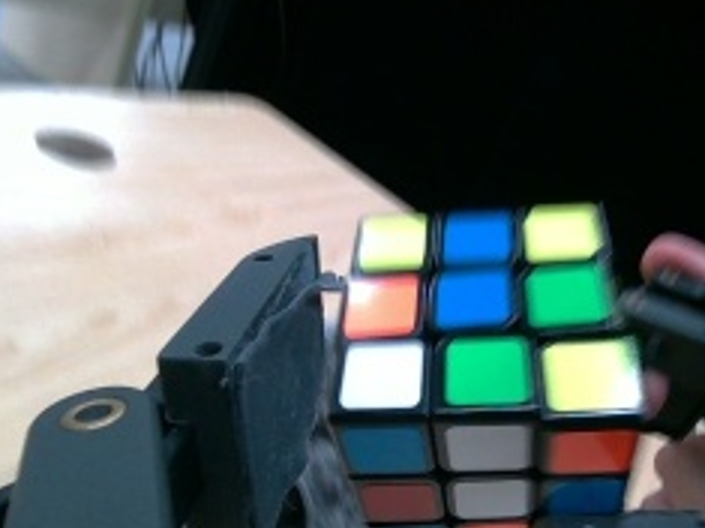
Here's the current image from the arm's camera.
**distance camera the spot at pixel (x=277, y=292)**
9.1 centimetres

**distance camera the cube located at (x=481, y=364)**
13.4 centimetres

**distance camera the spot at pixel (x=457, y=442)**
13.3 centimetres

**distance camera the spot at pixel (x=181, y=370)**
7.5 centimetres

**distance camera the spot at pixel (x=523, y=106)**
119.2 centimetres

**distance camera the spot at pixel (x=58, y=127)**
49.3 centimetres

